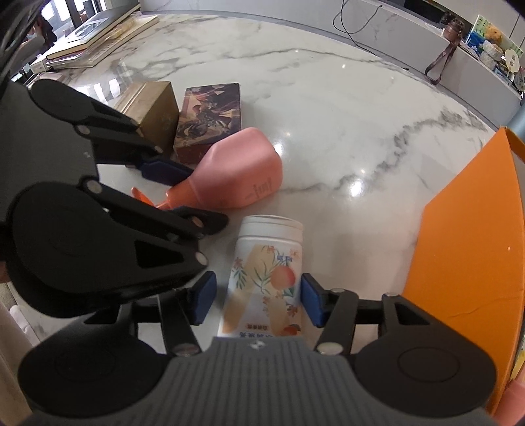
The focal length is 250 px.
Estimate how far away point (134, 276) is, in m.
0.072
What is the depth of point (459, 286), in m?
0.097
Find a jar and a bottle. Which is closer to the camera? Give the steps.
Jar: at (266, 272), depth ≈ 13.3 cm
Bottle: at (236, 174), depth ≈ 15.4 cm
Depths: 13.3 < 15.4
Closer: jar
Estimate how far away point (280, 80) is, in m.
0.264
